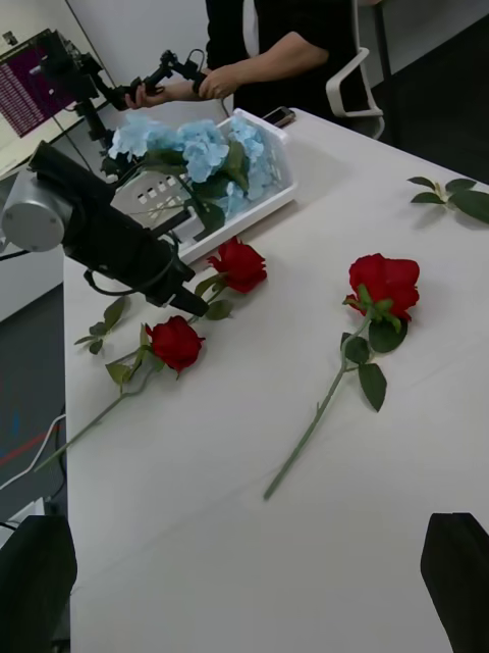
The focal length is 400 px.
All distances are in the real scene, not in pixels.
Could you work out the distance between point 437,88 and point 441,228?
They're about 222.7 cm apart.
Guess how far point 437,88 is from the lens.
Point 437,88 sits about 223.1 cm away.
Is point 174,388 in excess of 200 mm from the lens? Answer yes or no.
yes
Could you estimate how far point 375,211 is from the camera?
I'd estimate 63.9 cm.
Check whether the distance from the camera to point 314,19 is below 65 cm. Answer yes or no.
no
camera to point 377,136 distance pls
Point 377,136 sits about 152.3 cm away.
